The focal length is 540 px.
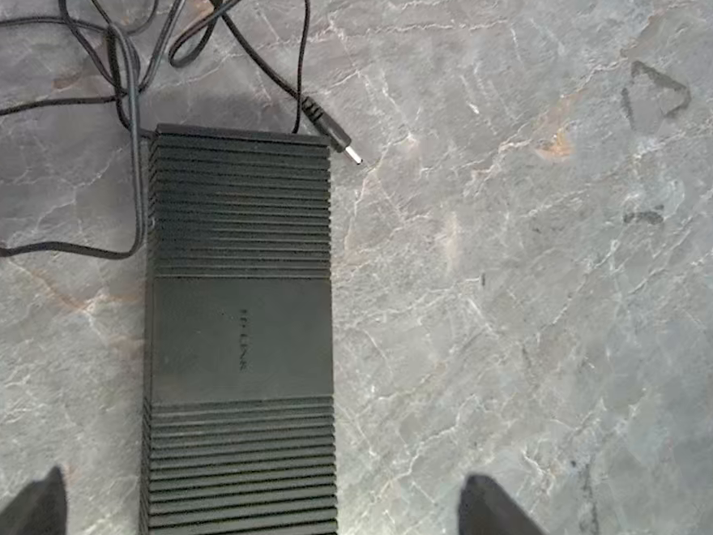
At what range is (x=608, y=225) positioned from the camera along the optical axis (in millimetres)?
302

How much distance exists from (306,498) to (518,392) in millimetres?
118

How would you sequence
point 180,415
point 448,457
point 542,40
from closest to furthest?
point 180,415
point 448,457
point 542,40

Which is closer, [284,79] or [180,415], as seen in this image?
[180,415]

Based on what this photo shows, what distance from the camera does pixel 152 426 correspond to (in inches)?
6.90

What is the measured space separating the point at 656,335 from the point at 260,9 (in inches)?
9.61

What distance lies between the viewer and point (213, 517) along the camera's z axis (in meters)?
0.18

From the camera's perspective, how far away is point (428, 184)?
0.26m

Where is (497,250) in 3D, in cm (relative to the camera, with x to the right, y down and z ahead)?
(6.2, -0.9, 27.2)

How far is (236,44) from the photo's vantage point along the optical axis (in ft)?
0.72

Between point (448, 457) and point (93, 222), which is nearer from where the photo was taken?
point (93, 222)

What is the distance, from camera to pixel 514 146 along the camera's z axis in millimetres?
279

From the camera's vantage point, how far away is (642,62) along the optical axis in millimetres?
320

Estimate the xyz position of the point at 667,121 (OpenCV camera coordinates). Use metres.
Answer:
(0.161, -0.075, 0.325)

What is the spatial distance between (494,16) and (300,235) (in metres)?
0.16

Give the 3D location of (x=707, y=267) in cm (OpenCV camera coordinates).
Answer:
(17.8, -0.3, 33.1)

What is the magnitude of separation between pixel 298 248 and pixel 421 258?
0.239 feet

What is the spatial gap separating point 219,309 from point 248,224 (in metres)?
0.03

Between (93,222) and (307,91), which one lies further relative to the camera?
(307,91)

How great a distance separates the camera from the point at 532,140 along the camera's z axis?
284mm

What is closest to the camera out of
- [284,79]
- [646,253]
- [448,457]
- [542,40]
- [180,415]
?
[180,415]

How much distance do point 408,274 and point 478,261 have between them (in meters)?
0.04

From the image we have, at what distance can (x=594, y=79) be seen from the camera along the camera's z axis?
304mm
